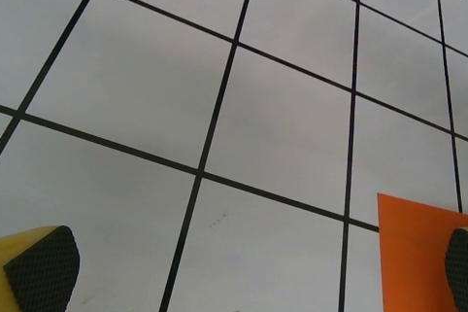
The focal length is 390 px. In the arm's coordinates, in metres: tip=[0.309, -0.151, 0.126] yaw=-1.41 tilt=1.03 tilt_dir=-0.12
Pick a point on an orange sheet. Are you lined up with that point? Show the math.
Orange sheet: pixel (415, 229)
Going straight down, the gripper lands at: (160, 280)
Offset right in the image ≈ 0.169 m
Offset up in the image ≈ 0.037 m
Image right, in the arm's axes = (cos(yaw), sin(yaw)) = (cos(-1.41), sin(-1.41)) = (0.160, -0.987)
Image up, in the arm's axes = (-sin(yaw), cos(yaw)) = (0.987, 0.160)
Move = offset right × image right + offset up × image up = 0.169 × (0.160, -0.987) + 0.037 × (0.987, 0.160) = (0.064, -0.161) m
New position = tip + move = (0.309, -0.151) + (0.064, -0.161) = (0.373, -0.312) m
Distance to move = √(0.064² + (-0.161)²) = 0.173 m
Lined up (within 0.02 m)? 0.173 ≥ 0.02, so no
